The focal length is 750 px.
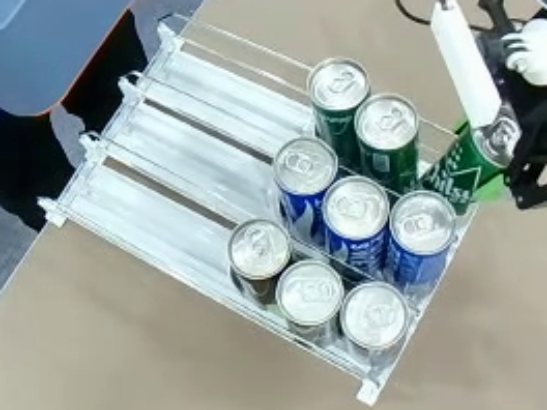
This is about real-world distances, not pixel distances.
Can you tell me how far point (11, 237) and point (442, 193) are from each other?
134.6cm

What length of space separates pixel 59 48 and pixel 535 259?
47.0 centimetres

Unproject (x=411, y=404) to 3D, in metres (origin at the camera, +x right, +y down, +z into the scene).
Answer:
(0.127, 0.179, 0.651)

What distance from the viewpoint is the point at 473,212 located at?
2.266ft

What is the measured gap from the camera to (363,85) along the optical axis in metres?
0.600

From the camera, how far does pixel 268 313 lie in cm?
68.5

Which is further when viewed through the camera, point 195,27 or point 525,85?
point 195,27

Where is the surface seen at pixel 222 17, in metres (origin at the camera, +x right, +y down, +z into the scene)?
(-0.054, -0.209, 0.813)

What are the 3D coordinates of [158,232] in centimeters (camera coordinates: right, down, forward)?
(-11.3, 2.7, 72.9)

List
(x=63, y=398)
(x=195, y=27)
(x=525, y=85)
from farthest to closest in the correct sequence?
(x=195, y=27) > (x=63, y=398) > (x=525, y=85)

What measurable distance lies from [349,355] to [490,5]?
345 mm

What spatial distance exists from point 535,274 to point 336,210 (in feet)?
0.775

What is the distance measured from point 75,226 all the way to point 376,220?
33.3 cm

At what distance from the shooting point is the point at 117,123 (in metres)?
0.775

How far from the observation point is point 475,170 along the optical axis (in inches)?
22.27

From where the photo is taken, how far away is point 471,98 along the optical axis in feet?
1.364

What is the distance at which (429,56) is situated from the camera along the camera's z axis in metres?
0.770

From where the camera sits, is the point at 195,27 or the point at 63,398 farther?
the point at 195,27

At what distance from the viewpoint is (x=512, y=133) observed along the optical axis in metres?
0.488

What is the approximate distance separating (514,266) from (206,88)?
363 mm

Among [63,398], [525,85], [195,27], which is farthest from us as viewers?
[195,27]

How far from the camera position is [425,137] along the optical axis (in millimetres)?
737
